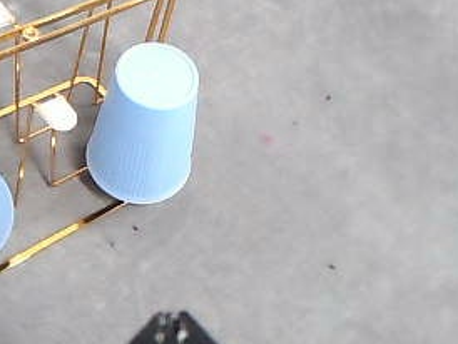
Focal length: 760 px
Query: The blue cup at <137, 154>: how wide?
A) 0.07 meters
B) 0.04 meters
C) 0.02 meters
Result: A
